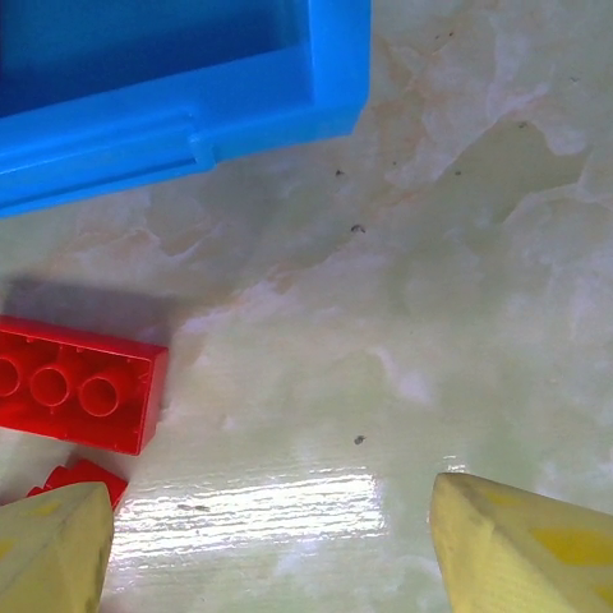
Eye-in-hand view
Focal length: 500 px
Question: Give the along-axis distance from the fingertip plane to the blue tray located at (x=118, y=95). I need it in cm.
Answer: The axial distance from the jaws to the blue tray located at (x=118, y=95) is 5.2 centimeters.

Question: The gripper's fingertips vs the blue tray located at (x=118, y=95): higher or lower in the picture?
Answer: In the picture, the gripper's fingertips appear lower than the blue tray located at (x=118, y=95).

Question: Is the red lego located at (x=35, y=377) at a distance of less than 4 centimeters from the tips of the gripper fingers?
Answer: nope

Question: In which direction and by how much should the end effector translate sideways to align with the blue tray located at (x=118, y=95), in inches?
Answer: To line the gripper up with the blue tray located at (x=118, y=95), it needs to move 1.3 inches to the left.

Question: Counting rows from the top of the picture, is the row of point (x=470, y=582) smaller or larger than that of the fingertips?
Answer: The row number is larger for point (x=470, y=582).

